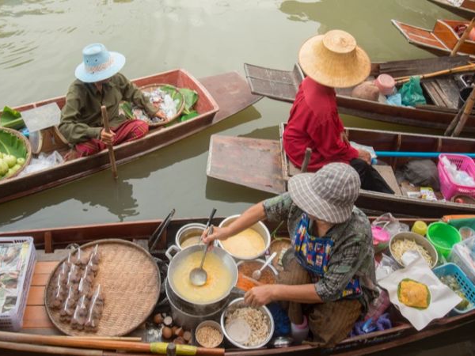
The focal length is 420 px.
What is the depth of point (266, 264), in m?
3.812
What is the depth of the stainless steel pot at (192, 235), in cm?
406.2
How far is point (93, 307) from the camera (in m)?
3.422
